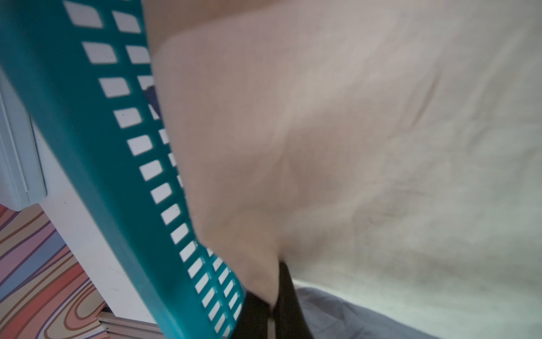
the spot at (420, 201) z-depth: 2.9 inches
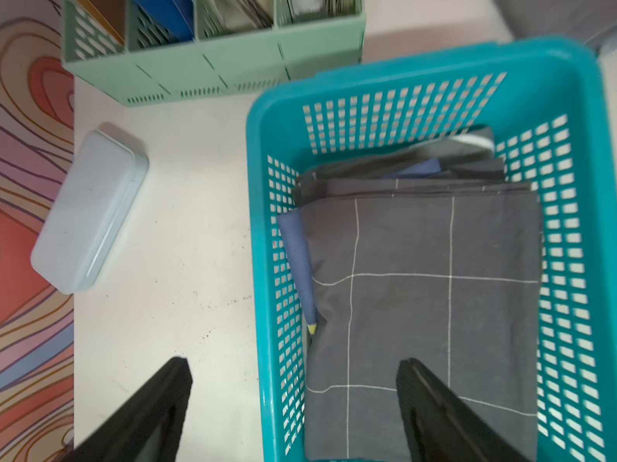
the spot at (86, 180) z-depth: 12.7 inches
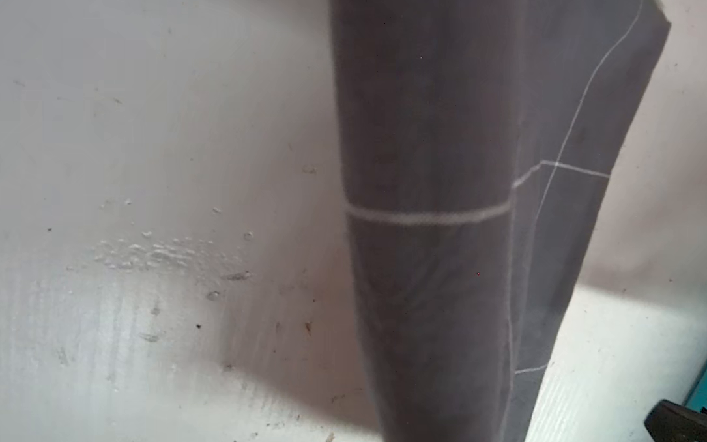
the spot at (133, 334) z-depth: 7.2 inches
